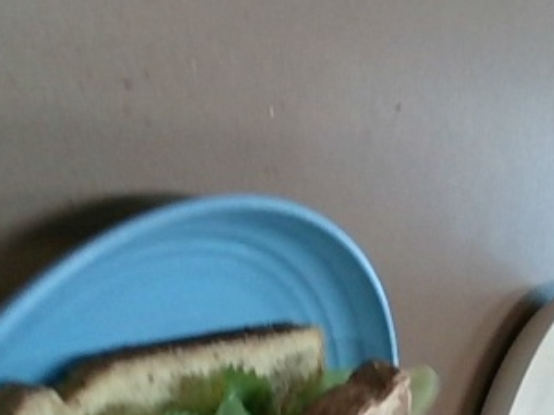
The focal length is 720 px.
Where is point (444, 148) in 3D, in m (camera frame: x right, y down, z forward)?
(0.076, -0.026, 0.327)

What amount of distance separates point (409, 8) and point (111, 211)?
15.2 cm

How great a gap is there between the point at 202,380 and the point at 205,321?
2.5cm

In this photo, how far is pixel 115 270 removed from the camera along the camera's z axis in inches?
7.67

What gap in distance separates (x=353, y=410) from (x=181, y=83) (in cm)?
10.7

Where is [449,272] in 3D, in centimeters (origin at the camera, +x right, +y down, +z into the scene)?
(8.6, 3.2, 35.1)

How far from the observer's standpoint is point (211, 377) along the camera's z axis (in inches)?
8.31

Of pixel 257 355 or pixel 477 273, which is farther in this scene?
pixel 477 273

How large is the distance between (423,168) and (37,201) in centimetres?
18.2

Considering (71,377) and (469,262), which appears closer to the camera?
(71,377)

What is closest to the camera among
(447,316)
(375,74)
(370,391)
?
(370,391)

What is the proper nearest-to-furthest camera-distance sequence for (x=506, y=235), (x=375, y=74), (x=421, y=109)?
(x=375, y=74)
(x=421, y=109)
(x=506, y=235)

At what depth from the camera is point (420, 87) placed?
0.997 feet

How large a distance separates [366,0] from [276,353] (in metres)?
0.132

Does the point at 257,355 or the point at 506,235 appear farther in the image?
the point at 506,235

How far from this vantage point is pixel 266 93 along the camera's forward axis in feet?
0.786

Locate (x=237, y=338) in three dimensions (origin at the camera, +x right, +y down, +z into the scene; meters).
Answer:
(-0.013, 0.042, 0.228)

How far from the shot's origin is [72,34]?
18.7cm

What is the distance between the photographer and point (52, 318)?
184 millimetres

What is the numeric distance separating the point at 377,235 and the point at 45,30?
6.41 inches

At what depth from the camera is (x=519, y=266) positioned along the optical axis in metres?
0.414

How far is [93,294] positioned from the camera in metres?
0.192

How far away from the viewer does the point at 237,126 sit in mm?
232
